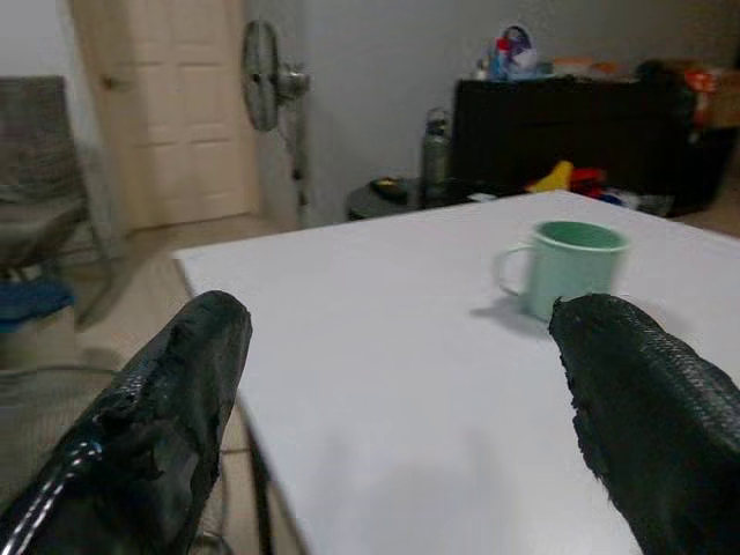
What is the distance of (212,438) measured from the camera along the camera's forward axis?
78mm

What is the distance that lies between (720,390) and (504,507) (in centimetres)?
21.0

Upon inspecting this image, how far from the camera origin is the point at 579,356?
0.087 m

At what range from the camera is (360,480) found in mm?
263

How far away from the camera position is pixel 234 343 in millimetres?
92

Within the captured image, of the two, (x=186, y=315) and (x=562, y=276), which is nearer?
(x=186, y=315)

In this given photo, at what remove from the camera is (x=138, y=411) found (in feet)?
0.199

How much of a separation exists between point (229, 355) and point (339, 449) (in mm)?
215

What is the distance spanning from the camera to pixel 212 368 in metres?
0.079

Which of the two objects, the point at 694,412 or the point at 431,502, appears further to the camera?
the point at 431,502

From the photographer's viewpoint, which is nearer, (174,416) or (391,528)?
(174,416)

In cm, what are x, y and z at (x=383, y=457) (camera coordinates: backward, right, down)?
(-27.7, 0.9, 10.7)

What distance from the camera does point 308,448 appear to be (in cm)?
28.5

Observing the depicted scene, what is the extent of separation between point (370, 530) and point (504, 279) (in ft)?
1.000

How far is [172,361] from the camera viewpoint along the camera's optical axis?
7.0 centimetres

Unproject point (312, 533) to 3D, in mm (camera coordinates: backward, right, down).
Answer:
(-232, -27, 127)

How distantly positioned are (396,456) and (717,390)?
0.235m
